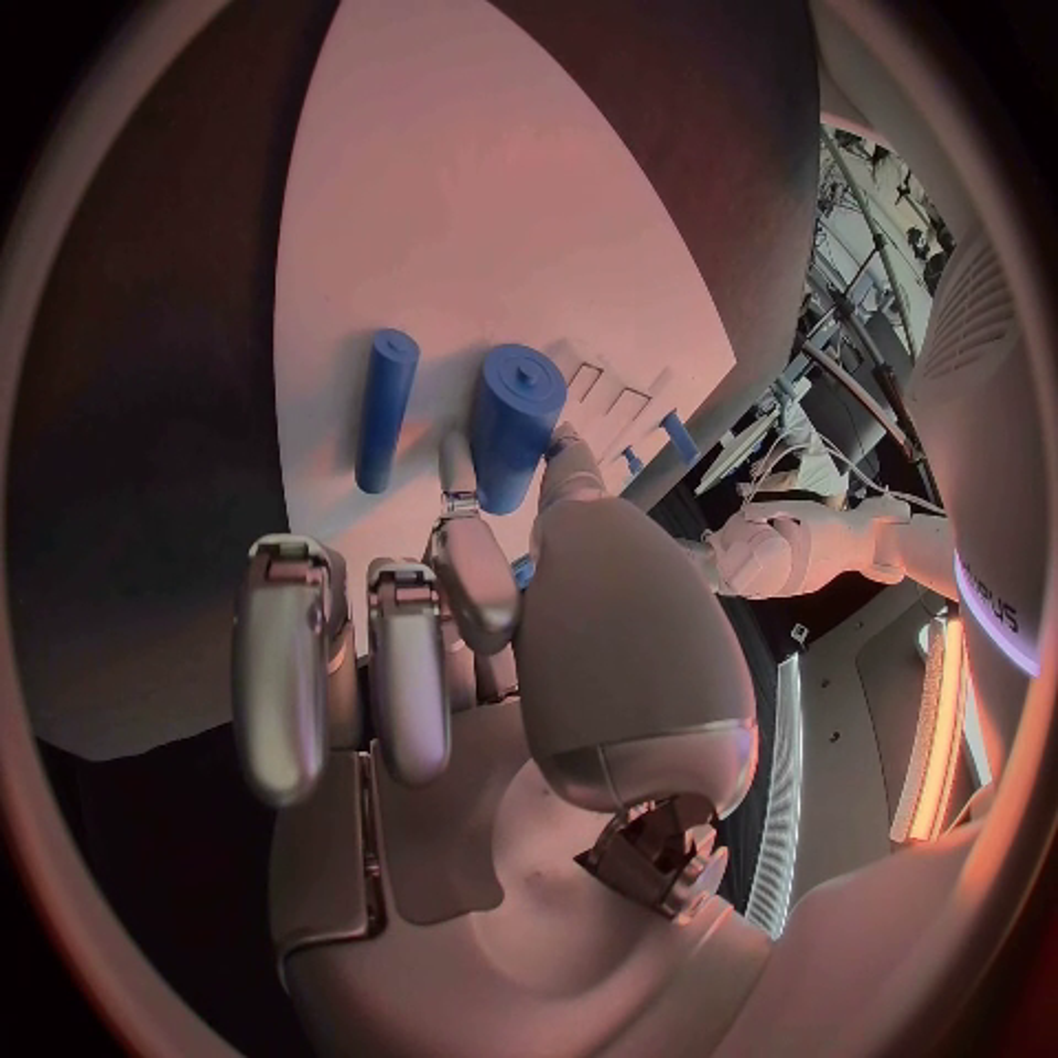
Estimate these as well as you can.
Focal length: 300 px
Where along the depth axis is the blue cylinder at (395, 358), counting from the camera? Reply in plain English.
From the lens, the blue cylinder at (395, 358) is about 2.8 inches away.
